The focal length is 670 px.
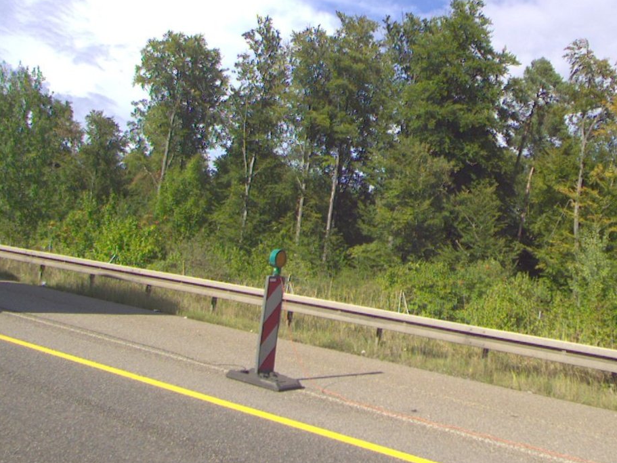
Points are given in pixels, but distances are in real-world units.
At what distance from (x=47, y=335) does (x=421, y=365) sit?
17.7 feet

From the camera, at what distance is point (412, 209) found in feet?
141

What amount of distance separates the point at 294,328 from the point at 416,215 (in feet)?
107

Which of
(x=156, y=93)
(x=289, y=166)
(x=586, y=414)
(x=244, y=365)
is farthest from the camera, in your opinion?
(x=156, y=93)

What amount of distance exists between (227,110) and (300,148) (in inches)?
467

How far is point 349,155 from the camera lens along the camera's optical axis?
6918cm

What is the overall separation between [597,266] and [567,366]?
18.3 m

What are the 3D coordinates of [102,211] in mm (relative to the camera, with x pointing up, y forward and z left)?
(898, 33008, 9646)

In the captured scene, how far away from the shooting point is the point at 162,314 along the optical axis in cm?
1313

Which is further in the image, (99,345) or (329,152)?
(329,152)

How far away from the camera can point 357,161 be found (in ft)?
251

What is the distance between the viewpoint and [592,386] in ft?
30.3

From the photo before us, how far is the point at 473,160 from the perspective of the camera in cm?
5792

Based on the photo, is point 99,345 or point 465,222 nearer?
point 99,345

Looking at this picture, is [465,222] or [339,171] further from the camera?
[339,171]

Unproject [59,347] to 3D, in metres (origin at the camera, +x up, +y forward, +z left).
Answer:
(-1.36, 8.43, 2.99)

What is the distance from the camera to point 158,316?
12766mm

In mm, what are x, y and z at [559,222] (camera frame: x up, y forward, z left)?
(785, 58214, -22629)

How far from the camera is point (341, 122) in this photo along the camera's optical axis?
221ft

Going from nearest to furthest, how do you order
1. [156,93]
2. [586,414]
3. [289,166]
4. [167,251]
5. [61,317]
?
[586,414] < [61,317] < [167,251] < [289,166] < [156,93]

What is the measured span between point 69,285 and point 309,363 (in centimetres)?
886

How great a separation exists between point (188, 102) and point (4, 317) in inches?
2938

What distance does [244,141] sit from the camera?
7381cm
